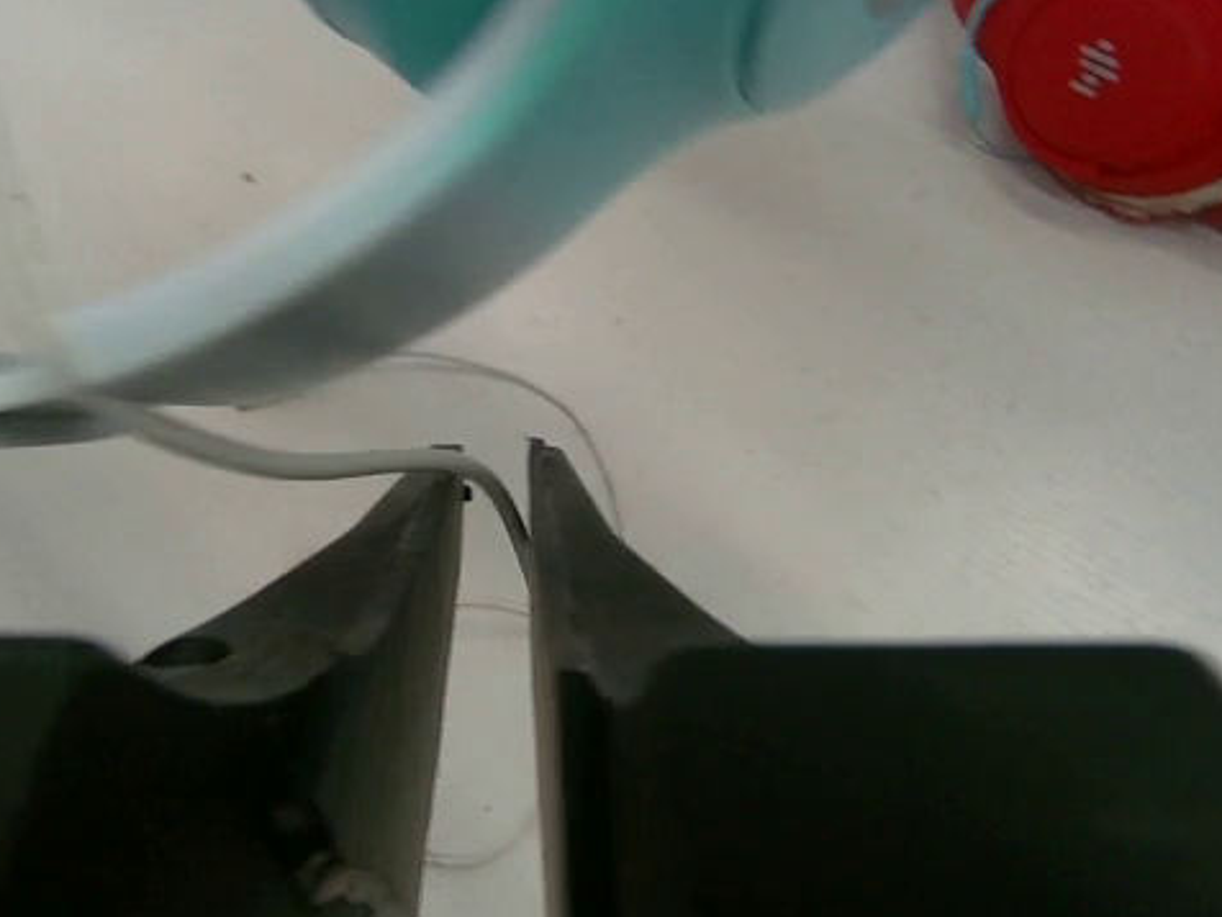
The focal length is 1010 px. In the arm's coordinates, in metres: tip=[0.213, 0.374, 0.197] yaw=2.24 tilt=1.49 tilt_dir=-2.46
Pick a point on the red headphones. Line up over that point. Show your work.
Red headphones: pixel (1177, 78)
Going straight down, the gripper lands at: (647, 750)
Error right in the image ≈ 0.175 m
Error up in the image ≈ 0.164 m
Image right, in the arm's axes = (cos(yaw), sin(yaw)) = (cos(2.24), sin(2.24)) = (-0.620, 0.784)
Image up, in the arm's axes = (-sin(yaw), cos(yaw)) = (-0.784, -0.620)
Move = error right × image right + error up × image up = 0.175 × (-0.620, 0.784) + 0.164 × (-0.784, -0.620) = (-0.237, 0.036) m
Target = tip + move = (0.213, 0.374) + (-0.237, 0.036) = (-0.024, 0.410) m
Distance to move = √((-0.237)² + 0.036²) = 0.240 m
Lined up before the move (within 0.02 m)? 0.240 ≥ 0.02, so no
